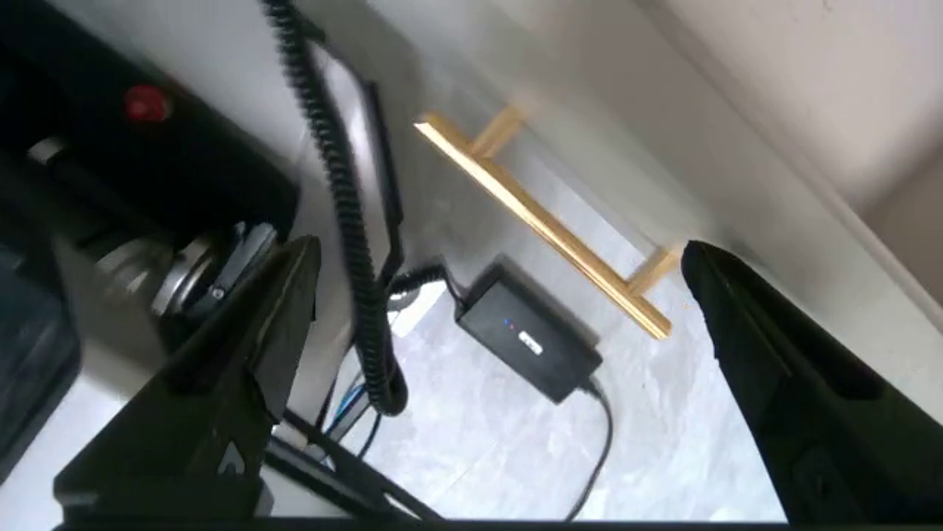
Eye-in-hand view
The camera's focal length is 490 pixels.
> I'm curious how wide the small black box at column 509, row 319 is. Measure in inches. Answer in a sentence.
A gripper closing on the small black box at column 509, row 319 needs an opening of about 3.9 inches.
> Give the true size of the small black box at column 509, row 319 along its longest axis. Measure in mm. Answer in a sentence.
Physically, the small black box at column 509, row 319 is about 214 millimeters in length.
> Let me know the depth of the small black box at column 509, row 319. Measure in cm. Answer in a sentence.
The z-distance from the camera to the small black box at column 509, row 319 is 67.8 centimeters.
